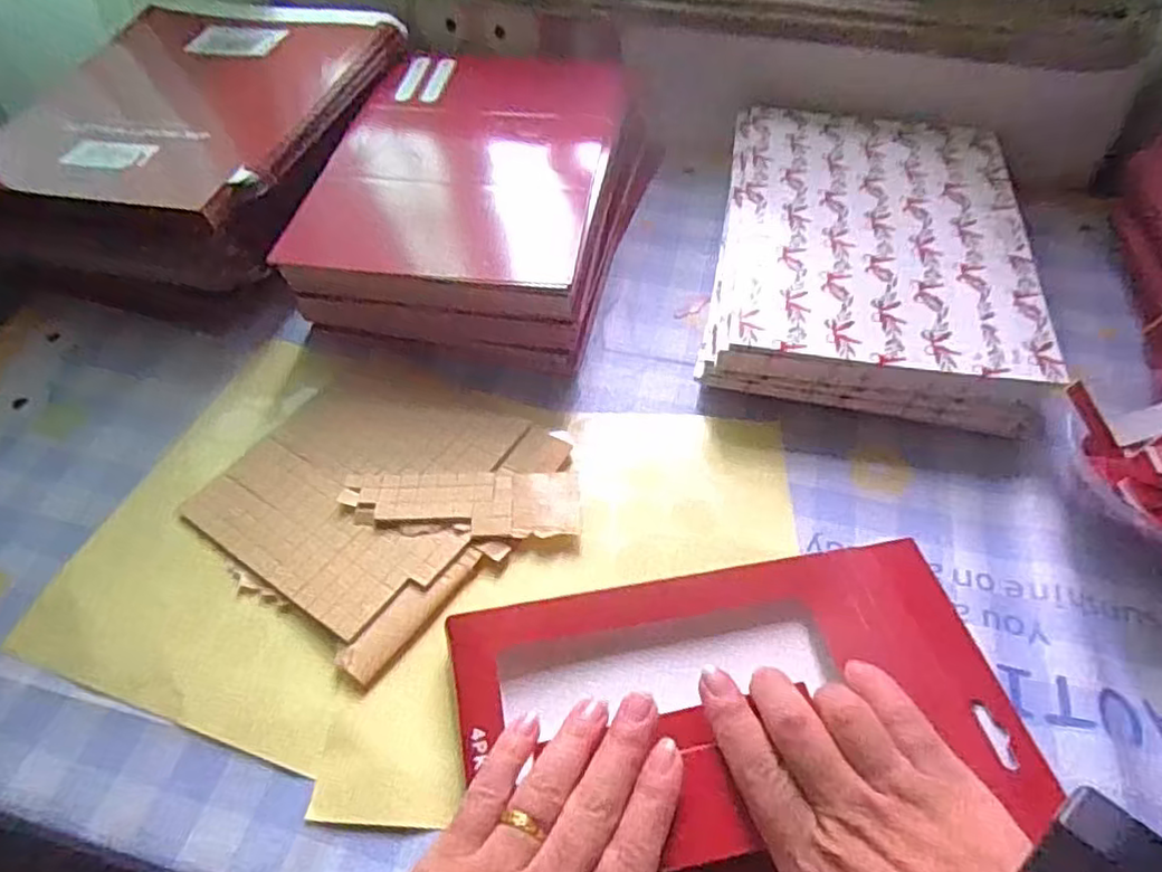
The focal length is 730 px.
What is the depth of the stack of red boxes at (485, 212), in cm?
51.7
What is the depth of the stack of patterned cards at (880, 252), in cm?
48.3
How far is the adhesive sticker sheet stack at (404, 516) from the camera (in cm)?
39.4
